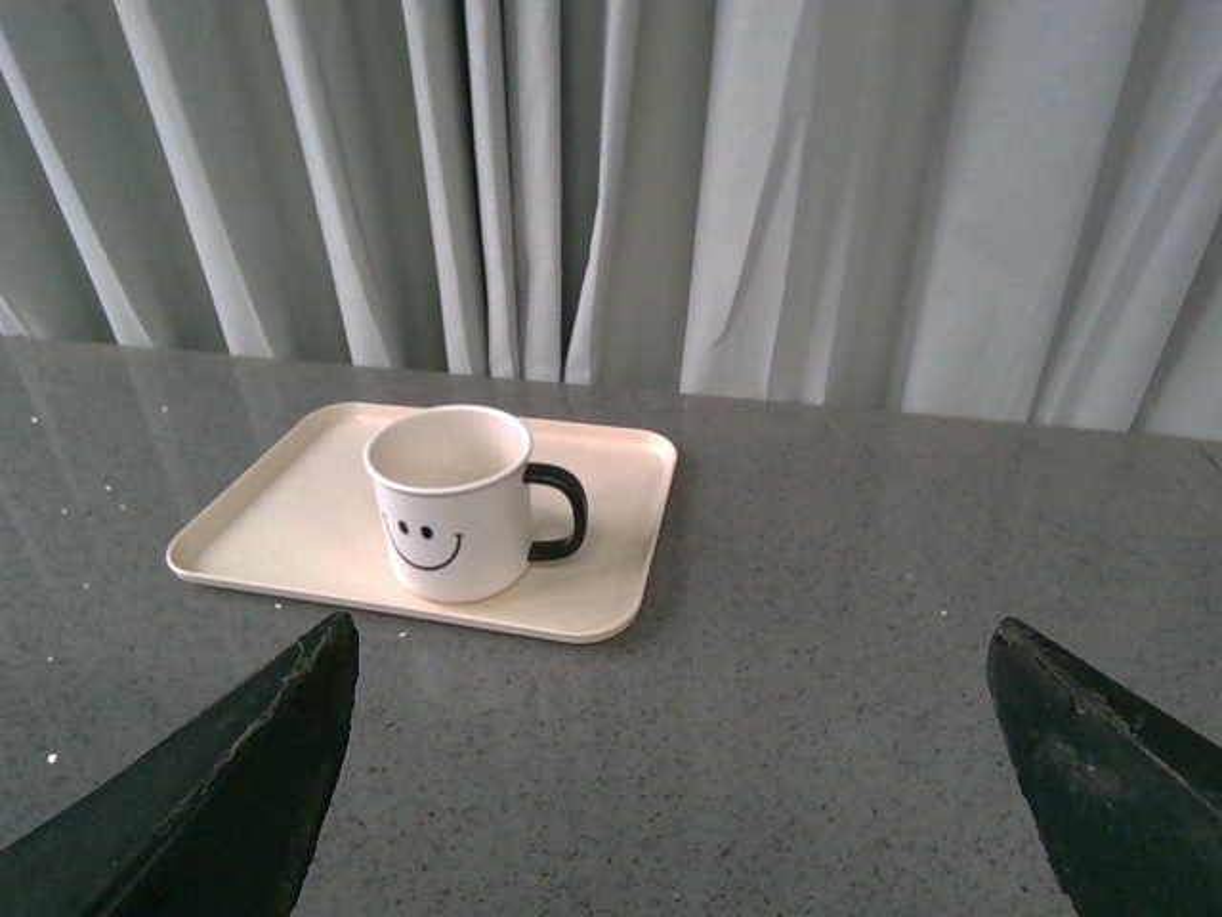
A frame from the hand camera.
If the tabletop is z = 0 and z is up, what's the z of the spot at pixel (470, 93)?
It's 24.4 centimeters up.
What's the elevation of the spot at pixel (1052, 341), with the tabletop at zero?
Its height is 7.9 centimeters.
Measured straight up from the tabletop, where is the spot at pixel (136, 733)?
It's 0.0 centimeters up.
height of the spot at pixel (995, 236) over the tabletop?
It's 16.0 centimeters up.
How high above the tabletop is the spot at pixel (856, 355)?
It's 4.6 centimeters up.
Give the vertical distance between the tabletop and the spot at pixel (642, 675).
It's 0.0 centimeters up.
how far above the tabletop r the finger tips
The tips are 23.6 centimeters up.
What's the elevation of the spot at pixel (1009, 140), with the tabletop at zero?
Its height is 22.4 centimeters.
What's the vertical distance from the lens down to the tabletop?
It's 30.8 centimeters up.
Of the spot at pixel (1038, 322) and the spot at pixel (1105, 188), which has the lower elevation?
It's the spot at pixel (1038, 322).
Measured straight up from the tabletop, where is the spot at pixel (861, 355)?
Its height is 4.6 centimeters.
